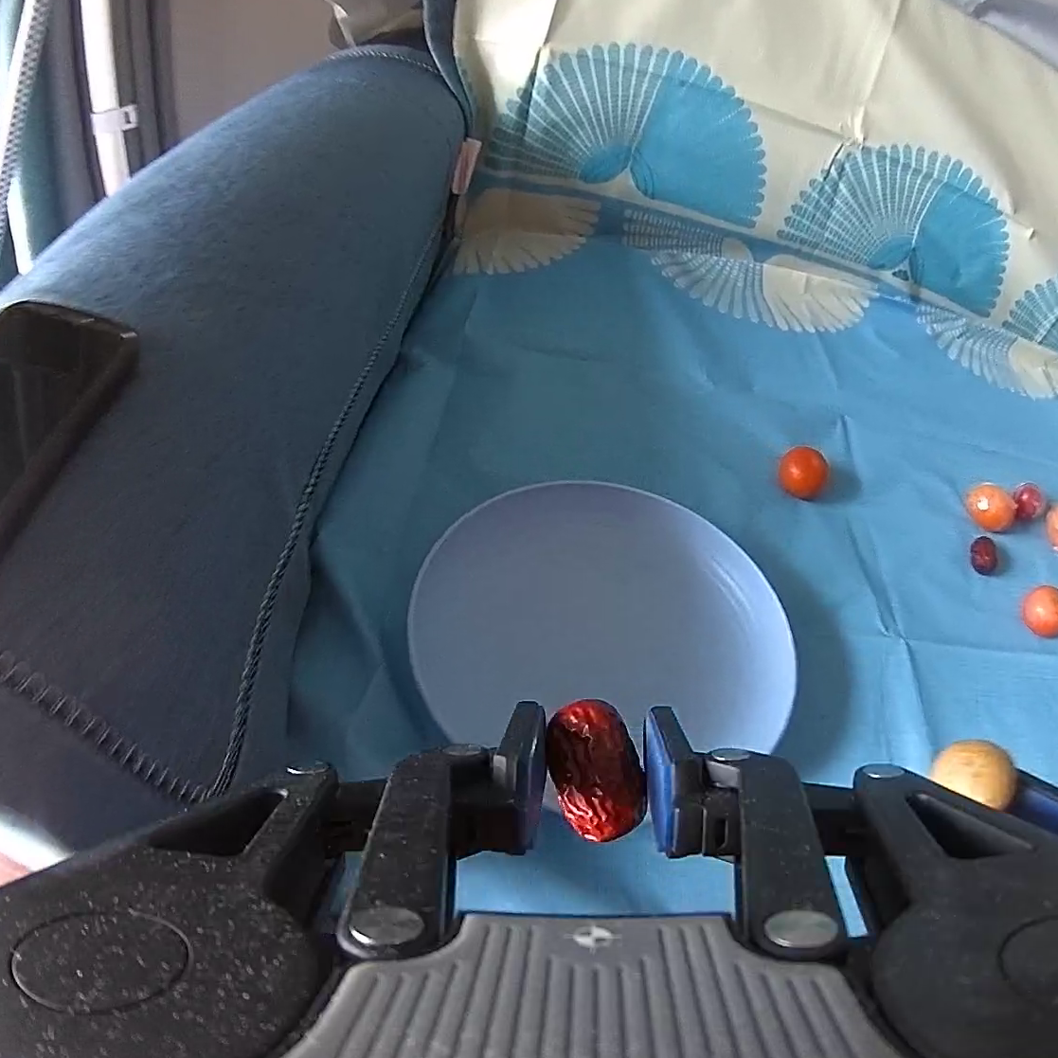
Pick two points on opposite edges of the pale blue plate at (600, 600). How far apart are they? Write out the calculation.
Actual size ≈ 19.9 cm
Edge pixels: (409, 608), (788, 620)
Apparent size = √((788 − 409)² + (620 − 608)²) = 379 px
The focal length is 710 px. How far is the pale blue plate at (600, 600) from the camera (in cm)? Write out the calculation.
Distance from the camera = focal length × actual size ÷ apparent size = 710 × 19.9 ÷ 379 = 37.3 cm
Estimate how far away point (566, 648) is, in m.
0.360
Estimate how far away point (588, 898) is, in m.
0.278
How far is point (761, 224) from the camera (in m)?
0.632
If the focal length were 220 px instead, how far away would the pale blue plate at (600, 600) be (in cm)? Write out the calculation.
Distance from the camera = focal length × actual size ÷ apparent size = 220 × 19.9 ÷ 379 = 11.6 cm
